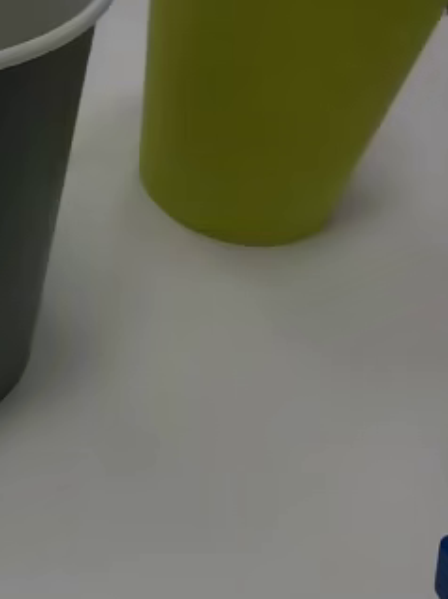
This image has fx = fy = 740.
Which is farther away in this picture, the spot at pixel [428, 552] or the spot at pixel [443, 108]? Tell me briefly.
The spot at pixel [443, 108] lies farther out.
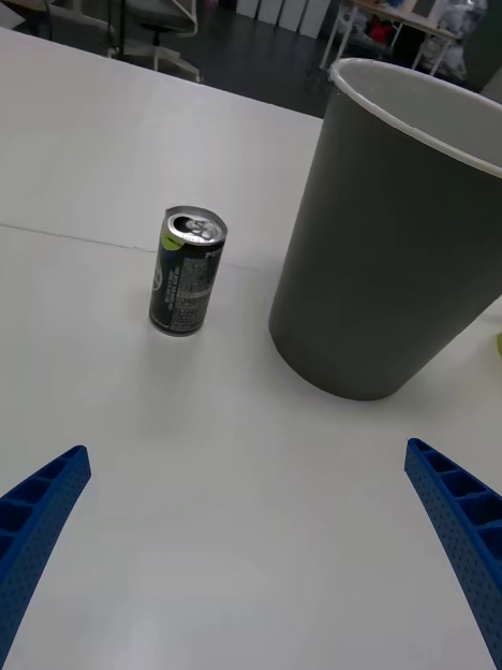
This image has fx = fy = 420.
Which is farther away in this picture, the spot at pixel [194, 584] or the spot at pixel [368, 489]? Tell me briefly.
The spot at pixel [368, 489] lies farther out.
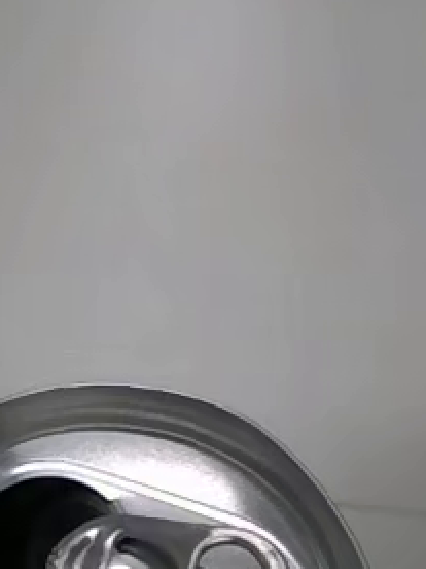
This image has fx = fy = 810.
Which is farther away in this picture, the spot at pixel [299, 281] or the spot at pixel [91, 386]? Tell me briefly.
The spot at pixel [299, 281] lies farther out.
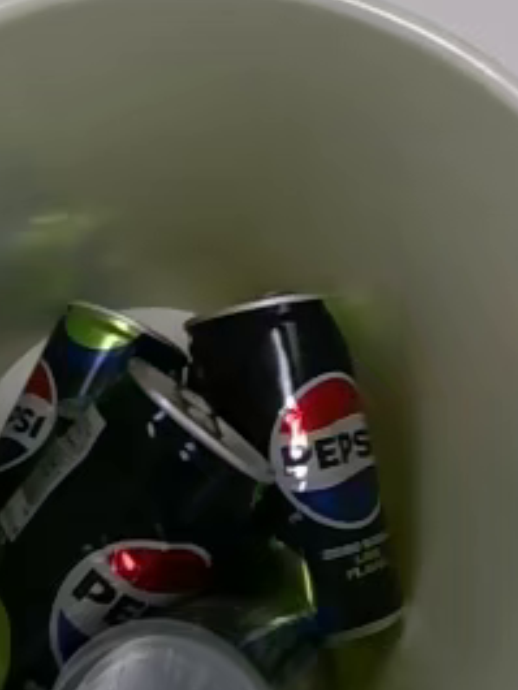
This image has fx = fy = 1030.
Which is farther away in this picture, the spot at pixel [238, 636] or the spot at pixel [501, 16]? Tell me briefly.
The spot at pixel [501, 16] lies farther out.
